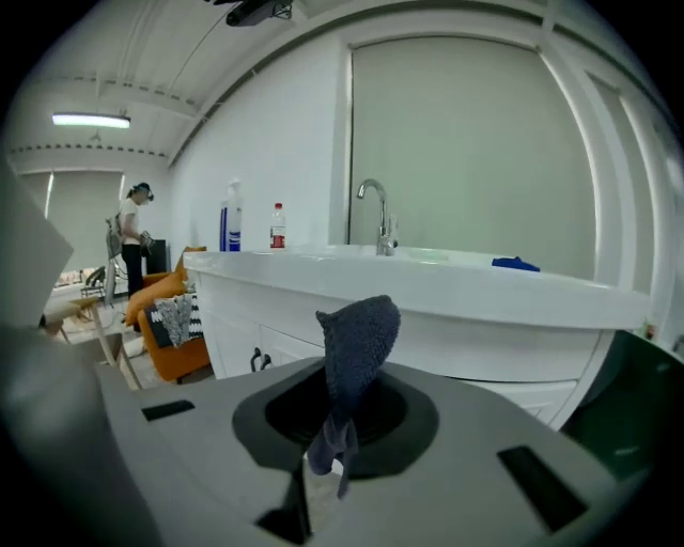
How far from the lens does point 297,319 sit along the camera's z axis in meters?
0.252

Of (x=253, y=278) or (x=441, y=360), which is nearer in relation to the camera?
(x=441, y=360)

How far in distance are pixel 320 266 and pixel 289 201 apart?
2.584 ft

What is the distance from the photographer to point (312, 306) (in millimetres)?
235

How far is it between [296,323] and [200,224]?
1.977 meters

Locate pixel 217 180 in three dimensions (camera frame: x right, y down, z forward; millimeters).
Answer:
(-1167, -913, 1186)

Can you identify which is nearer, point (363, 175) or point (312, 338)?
point (312, 338)

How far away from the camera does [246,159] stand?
0.961 m

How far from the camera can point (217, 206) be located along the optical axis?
47.06 inches

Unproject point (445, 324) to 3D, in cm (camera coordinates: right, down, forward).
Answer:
(11.9, 5.5, 16.2)

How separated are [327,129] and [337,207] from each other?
1.391 ft

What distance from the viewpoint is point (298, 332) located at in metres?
0.256

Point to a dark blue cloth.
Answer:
(358, 326)

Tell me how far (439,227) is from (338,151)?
2.059 feet

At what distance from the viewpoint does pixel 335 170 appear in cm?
70.7

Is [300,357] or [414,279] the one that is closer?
[414,279]

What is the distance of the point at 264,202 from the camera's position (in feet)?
2.947

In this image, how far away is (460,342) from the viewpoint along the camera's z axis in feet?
0.512
